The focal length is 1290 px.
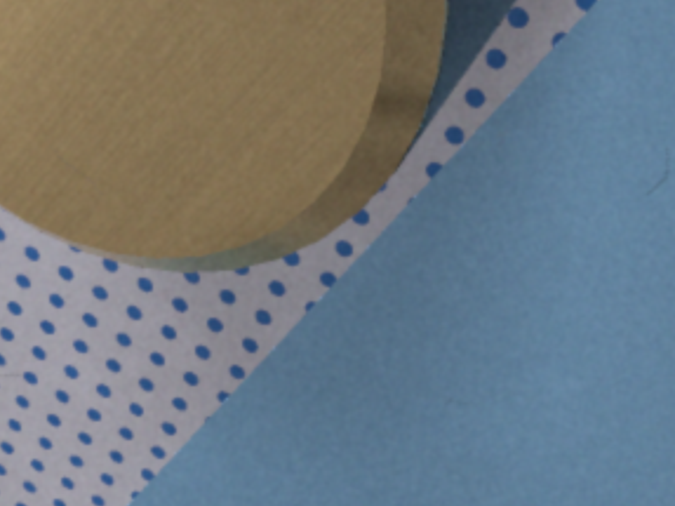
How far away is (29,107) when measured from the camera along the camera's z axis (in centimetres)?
12.8

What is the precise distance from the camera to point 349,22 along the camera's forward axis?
11.1cm

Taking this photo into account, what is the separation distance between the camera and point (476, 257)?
0.26 metres

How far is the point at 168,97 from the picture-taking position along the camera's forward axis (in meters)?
0.12

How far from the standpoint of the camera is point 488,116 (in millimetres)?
248

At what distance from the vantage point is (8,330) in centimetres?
32.4

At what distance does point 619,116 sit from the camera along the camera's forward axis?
23.8cm
